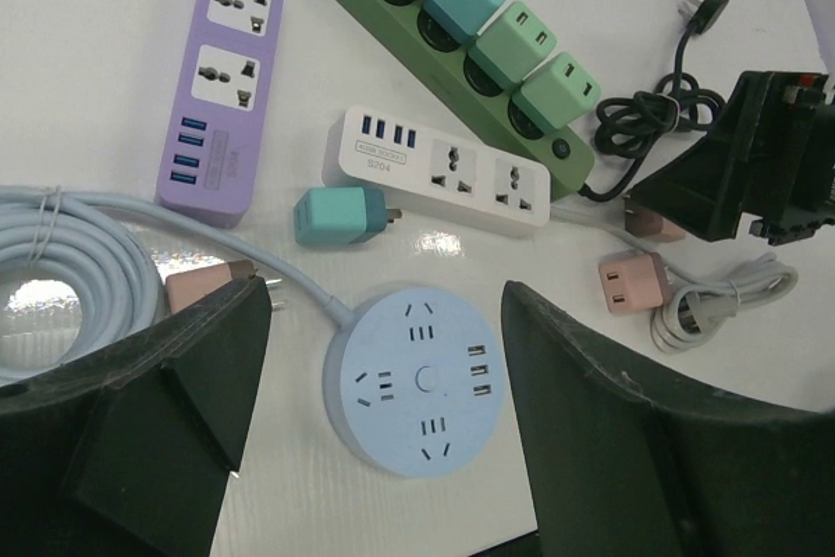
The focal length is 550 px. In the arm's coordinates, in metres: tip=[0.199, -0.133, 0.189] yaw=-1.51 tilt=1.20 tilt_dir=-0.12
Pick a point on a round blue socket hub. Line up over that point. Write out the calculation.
Round blue socket hub: pixel (414, 376)
Going straight down, the gripper lands at: (258, 333)
Offset right in the picture ≈ 0.085 m
Offset up in the picture ≈ -0.022 m
Picture right, in the arm's axes = (cos(yaw), sin(yaw)) = (cos(-1.51), sin(-1.51)) = (0.061, -0.998)
Picture up, in the arm's axes = (-sin(yaw), cos(yaw)) = (0.998, 0.061)
Move = offset right × picture right + offset up × picture up = 0.085 × (0.061, -0.998) + (-0.022) × (0.998, 0.061) = (-0.017, -0.086) m
New position = tip + move = (0.199, -0.133) + (-0.017, -0.086) = (0.182, -0.219) m
Length of the move = √((-0.017)² + (-0.086)²) = 0.088 m
Lined up before the move (within 0.02 m)? 0.088 ≥ 0.02, so no
